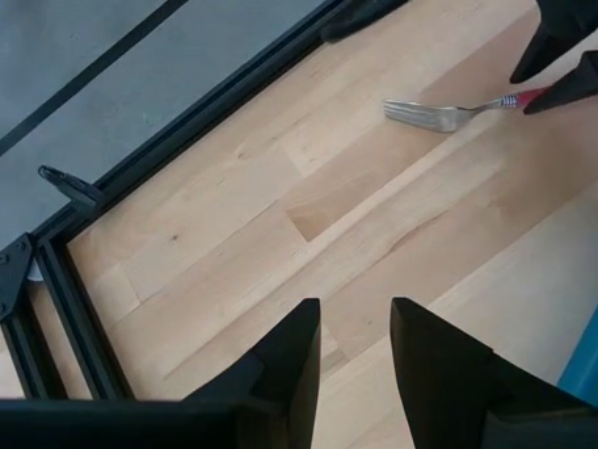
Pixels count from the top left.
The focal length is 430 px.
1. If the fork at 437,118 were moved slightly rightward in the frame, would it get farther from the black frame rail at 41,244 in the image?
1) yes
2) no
1
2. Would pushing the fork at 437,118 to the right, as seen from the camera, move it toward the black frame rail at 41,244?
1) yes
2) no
2
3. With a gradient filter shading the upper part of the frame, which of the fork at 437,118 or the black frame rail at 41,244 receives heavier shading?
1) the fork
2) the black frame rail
1
